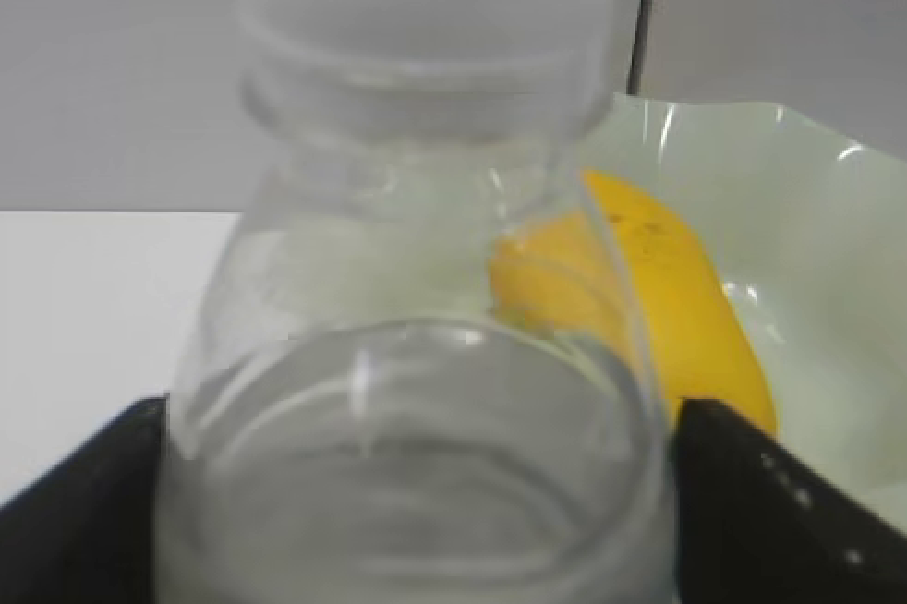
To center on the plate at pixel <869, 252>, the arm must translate right.
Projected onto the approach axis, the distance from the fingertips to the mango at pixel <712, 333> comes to 4.0 inches.
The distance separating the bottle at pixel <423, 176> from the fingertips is 9.0 inches.
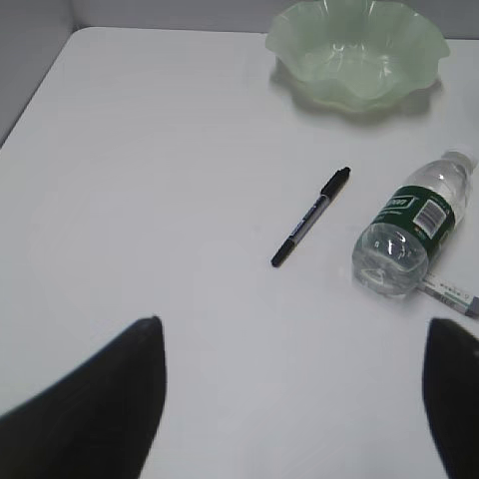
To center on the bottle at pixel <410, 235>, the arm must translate right.
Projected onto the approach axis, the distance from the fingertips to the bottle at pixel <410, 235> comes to 9.9 inches.
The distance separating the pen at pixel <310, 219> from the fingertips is 13.2 inches.
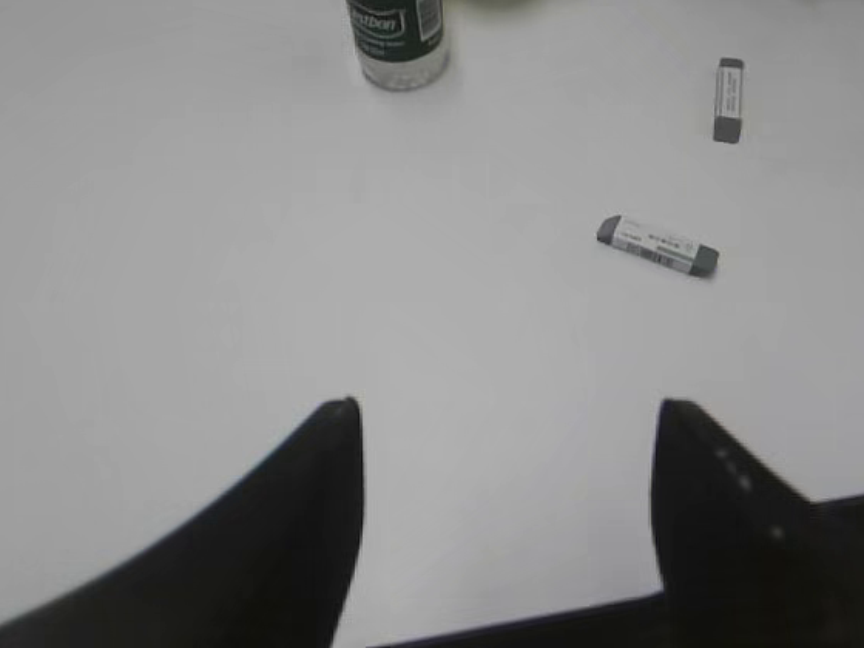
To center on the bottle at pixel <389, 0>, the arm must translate left.
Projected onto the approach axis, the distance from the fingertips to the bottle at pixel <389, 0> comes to 14.1 inches.
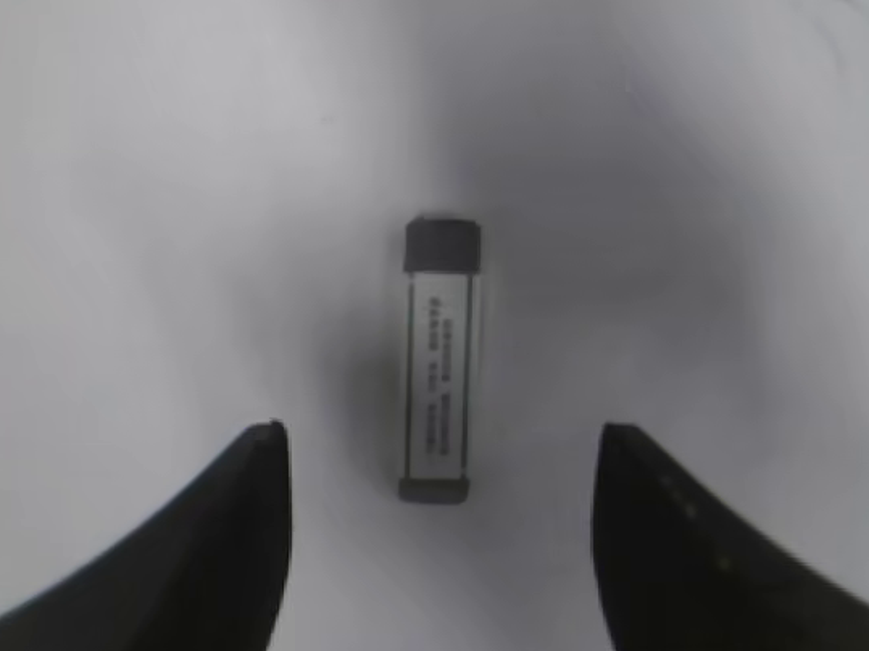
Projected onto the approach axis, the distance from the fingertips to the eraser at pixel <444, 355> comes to 1.9 inches.
